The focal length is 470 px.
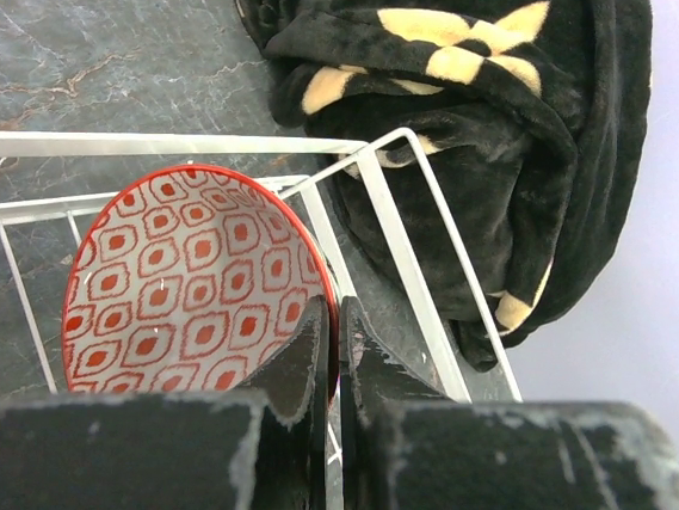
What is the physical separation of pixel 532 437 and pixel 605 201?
0.42 metres

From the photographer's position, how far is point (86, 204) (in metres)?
0.21

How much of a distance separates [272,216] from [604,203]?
33.5 centimetres

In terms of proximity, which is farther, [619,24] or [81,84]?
[619,24]

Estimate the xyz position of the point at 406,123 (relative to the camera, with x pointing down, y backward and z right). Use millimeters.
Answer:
(-99, -348, 50)

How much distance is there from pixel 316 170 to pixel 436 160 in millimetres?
123

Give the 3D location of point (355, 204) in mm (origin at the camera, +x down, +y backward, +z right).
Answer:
(-44, -406, 13)

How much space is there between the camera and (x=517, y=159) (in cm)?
36.6

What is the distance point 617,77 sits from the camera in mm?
367

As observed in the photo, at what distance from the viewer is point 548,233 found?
1.190 ft

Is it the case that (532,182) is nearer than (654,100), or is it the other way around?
(532,182)

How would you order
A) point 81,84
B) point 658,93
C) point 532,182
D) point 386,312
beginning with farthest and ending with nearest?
point 658,93
point 386,312
point 532,182
point 81,84

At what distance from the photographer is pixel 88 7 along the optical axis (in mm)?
296

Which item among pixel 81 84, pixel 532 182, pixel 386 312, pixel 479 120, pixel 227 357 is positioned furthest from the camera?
pixel 386 312

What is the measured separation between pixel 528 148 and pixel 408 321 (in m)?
0.20

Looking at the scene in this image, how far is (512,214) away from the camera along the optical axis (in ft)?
1.23

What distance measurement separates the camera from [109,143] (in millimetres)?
157

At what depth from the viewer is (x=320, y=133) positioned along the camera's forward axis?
1.325ft

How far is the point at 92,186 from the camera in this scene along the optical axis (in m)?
0.26

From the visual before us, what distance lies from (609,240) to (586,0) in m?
0.20

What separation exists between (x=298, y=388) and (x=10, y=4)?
301 mm

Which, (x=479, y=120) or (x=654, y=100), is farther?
(x=654, y=100)

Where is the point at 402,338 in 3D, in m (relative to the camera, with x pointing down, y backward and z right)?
(0.080, -0.448, 0.061)
